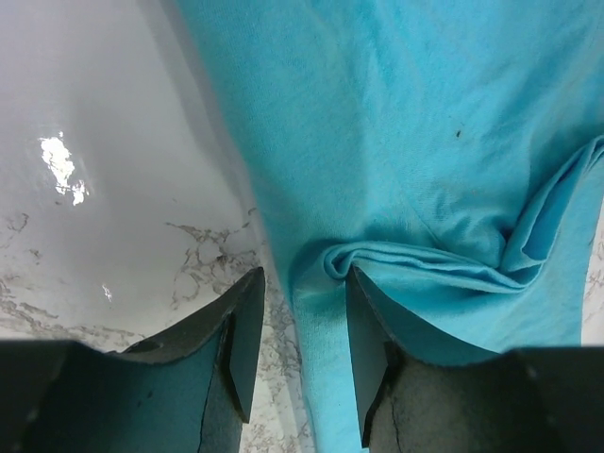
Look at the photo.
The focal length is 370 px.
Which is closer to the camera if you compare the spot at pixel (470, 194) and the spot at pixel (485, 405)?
The spot at pixel (485, 405).
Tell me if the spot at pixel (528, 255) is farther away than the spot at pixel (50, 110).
Yep.
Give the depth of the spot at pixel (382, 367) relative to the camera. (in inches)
About 3.0 in.
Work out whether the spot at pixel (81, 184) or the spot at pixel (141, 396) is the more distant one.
The spot at pixel (81, 184).
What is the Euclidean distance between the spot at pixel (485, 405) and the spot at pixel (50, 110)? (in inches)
About 4.9 in.
